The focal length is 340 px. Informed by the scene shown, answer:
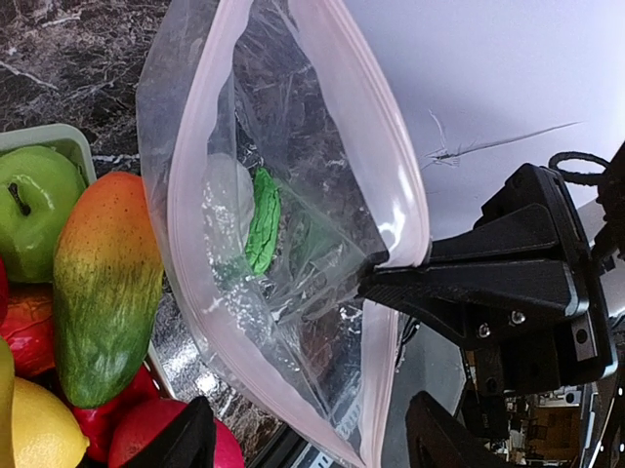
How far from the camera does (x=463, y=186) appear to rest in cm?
65.6

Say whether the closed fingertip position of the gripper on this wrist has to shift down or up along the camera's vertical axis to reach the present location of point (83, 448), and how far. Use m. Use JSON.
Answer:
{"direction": "down", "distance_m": 0.054}

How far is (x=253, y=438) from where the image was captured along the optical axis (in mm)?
319

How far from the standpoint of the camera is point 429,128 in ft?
2.09

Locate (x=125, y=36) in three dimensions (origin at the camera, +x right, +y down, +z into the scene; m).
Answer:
(-0.186, -0.207, 0.271)

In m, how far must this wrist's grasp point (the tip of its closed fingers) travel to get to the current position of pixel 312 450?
0.36

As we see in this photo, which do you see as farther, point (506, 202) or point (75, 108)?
point (75, 108)

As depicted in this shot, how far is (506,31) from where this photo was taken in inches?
17.87

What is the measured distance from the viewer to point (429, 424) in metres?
0.07

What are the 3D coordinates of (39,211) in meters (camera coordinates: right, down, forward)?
(-0.136, -0.012, 0.135)

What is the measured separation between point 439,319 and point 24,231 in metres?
0.20

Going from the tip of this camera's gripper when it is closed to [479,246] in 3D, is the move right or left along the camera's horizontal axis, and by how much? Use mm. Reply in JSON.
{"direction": "right", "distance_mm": 60}

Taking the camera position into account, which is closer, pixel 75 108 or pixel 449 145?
pixel 75 108

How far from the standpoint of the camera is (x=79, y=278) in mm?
118

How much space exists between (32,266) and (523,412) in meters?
4.55

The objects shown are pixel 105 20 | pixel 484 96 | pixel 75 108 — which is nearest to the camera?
pixel 75 108

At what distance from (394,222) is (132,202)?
114mm

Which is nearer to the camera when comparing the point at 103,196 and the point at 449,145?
the point at 103,196

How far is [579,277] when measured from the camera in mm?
99

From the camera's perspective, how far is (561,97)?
0.45 meters

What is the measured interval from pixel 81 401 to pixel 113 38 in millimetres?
324

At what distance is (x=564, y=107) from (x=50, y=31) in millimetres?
764

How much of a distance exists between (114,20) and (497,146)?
661mm

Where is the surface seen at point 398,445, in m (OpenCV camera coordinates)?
(0.182, 0.404, 0.540)

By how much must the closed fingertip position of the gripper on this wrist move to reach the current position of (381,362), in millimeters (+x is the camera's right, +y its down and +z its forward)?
(30, 0, 40)

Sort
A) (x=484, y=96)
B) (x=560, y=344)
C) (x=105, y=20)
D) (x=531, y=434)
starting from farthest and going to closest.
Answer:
(x=531, y=434) > (x=484, y=96) > (x=105, y=20) > (x=560, y=344)

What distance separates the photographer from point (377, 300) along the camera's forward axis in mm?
121
